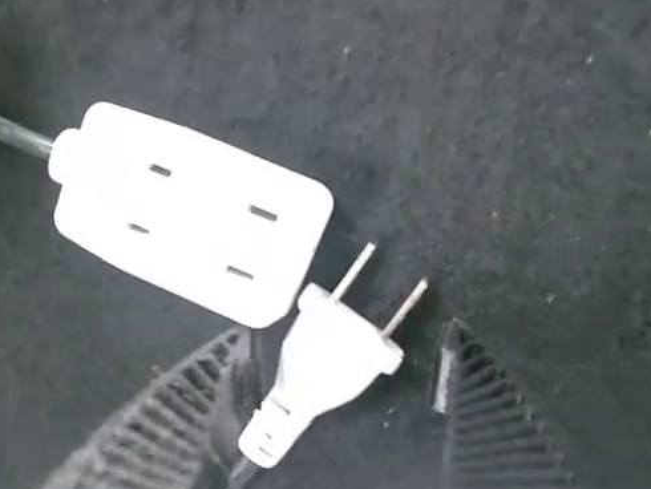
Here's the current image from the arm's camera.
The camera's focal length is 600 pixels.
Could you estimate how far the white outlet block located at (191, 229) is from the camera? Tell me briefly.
122 millimeters.
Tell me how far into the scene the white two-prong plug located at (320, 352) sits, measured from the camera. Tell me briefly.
Estimated at 120 millimeters.
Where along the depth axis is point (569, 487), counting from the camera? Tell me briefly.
Estimated at 86 millimeters.
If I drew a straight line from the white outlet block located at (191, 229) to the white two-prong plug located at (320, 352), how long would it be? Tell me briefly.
About 36 millimeters, straight-line.
